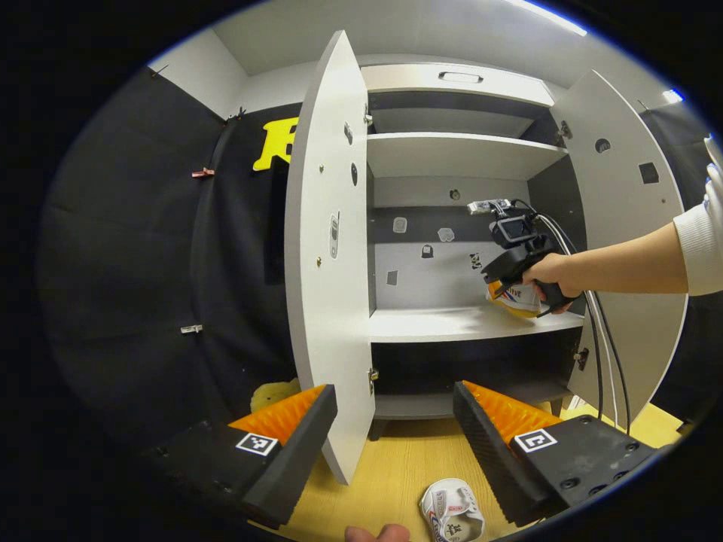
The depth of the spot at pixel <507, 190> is 61 cm.
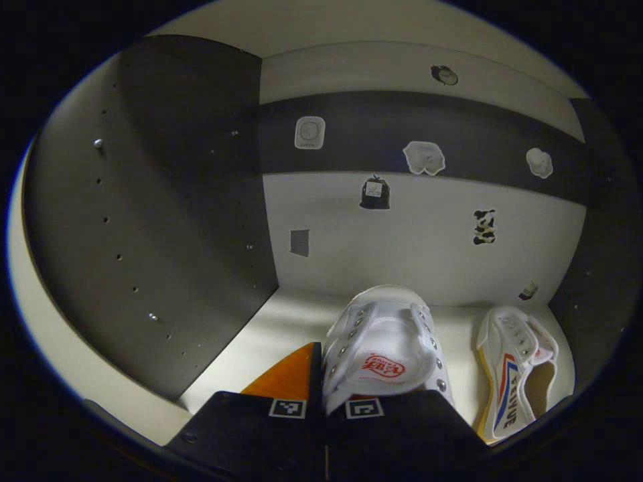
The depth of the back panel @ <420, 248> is 26 cm.
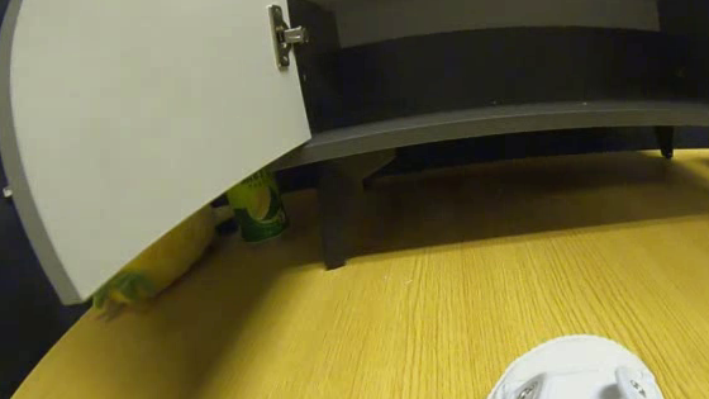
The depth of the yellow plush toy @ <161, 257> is 42 cm.
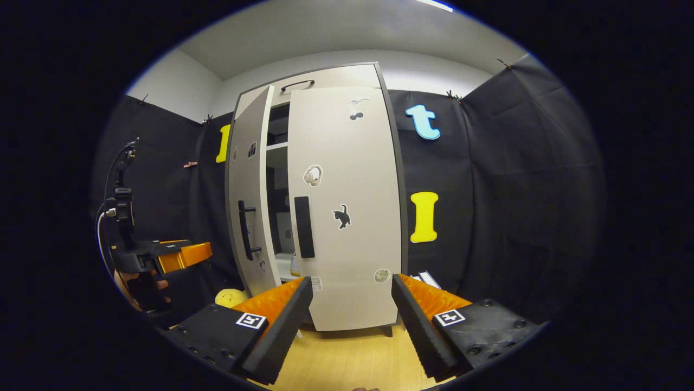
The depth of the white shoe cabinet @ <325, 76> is 44 cm.
